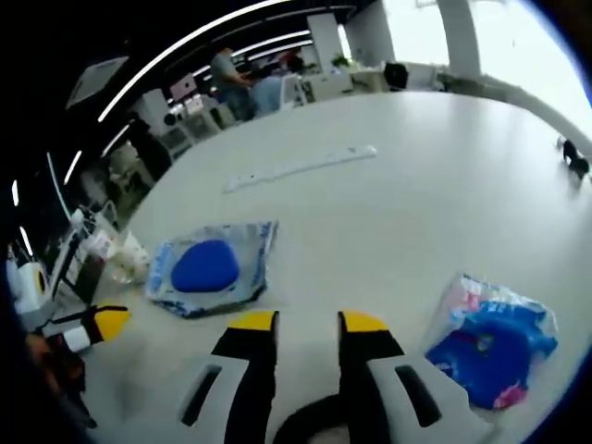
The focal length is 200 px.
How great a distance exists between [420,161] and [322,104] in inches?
22.02

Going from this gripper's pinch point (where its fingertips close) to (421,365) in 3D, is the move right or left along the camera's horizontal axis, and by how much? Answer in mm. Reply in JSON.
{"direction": "right", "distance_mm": 32}

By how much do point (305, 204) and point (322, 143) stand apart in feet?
0.652

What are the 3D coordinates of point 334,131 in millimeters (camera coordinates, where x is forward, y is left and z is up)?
(431, -71, 225)

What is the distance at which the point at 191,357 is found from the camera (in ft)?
0.489

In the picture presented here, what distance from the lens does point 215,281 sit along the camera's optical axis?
198 millimetres

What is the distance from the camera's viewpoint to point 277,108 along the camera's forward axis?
66.52 inches

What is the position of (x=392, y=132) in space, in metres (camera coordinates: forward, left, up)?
(0.368, -0.194, 0.205)

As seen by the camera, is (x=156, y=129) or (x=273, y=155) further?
(x=156, y=129)

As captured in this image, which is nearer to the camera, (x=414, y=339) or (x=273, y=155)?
(x=414, y=339)

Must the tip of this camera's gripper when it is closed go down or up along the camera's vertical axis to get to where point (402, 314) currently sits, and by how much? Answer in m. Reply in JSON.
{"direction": "down", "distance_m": 0.021}

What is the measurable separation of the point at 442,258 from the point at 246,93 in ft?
7.591

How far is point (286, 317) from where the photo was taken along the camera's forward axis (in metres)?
0.167

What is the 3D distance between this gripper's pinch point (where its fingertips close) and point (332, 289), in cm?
5.0

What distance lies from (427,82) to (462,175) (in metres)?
2.272

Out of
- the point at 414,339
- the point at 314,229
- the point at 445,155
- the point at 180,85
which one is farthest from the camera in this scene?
the point at 180,85

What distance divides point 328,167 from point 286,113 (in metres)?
0.536

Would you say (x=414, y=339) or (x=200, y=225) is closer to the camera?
(x=414, y=339)

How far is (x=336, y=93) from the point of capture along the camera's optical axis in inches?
96.19

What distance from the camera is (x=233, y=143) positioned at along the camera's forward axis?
59.0 centimetres

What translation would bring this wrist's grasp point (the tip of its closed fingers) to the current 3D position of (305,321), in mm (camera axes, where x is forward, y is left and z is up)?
(32, 11, -30)

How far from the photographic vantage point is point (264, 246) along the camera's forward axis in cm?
20.4

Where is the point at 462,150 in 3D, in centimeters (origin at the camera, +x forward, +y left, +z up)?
(27.3, -31.3, 14.9)

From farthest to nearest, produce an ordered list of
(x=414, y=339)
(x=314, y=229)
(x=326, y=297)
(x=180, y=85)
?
1. (x=180, y=85)
2. (x=314, y=229)
3. (x=326, y=297)
4. (x=414, y=339)

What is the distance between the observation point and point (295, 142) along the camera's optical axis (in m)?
0.437

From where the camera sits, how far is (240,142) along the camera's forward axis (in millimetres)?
567

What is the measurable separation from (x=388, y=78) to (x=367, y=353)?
8.037 feet
